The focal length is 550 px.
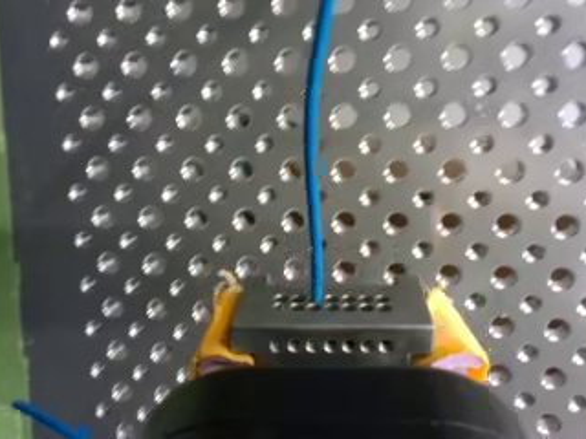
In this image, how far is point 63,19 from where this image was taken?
21.9cm

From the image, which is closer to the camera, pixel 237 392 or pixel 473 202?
pixel 237 392

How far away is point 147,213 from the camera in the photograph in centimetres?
22.8

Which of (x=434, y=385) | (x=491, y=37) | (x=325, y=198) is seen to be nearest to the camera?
(x=434, y=385)

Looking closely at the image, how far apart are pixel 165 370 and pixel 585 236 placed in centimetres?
17.7

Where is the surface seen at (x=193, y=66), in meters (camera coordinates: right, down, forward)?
(-0.037, -0.057, 0.212)

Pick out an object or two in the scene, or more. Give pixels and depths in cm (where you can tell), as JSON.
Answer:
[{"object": "blue cable", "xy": [314, 165]}, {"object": "black connector", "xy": [332, 328], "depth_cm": 11.0}]

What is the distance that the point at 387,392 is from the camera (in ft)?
0.253

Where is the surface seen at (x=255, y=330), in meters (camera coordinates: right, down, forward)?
(-0.008, 0.022, 0.111)

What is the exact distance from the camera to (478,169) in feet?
0.649

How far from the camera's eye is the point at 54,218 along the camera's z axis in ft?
0.778

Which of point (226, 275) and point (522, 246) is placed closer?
point (522, 246)

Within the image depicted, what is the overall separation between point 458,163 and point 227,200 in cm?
9.0

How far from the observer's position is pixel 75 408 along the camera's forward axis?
0.255 meters

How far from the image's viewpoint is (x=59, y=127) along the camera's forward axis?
0.748 ft

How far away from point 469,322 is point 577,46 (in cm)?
10.5

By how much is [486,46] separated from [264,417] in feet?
0.524

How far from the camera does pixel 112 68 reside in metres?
0.219
